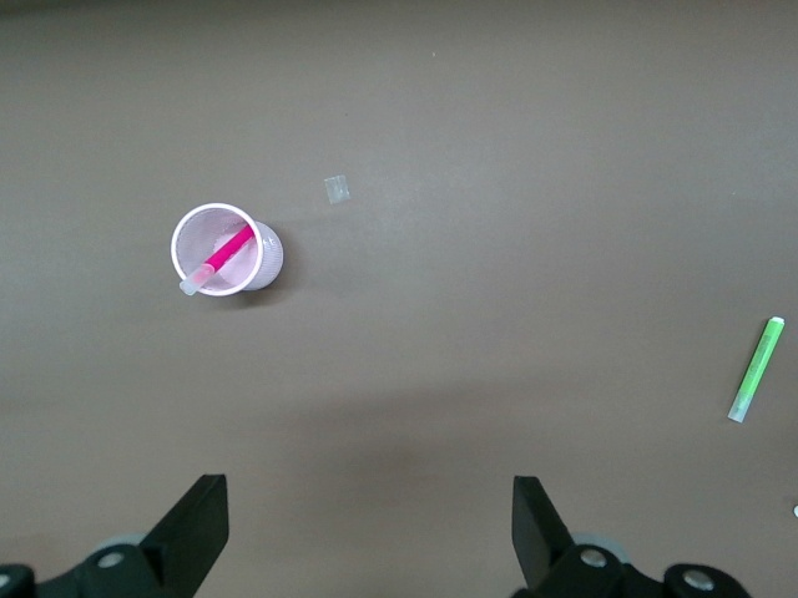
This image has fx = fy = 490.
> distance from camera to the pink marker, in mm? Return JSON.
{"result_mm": 452}
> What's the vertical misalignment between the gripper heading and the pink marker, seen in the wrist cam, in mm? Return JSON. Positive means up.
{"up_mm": 56}
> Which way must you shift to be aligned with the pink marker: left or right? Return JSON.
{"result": "left"}
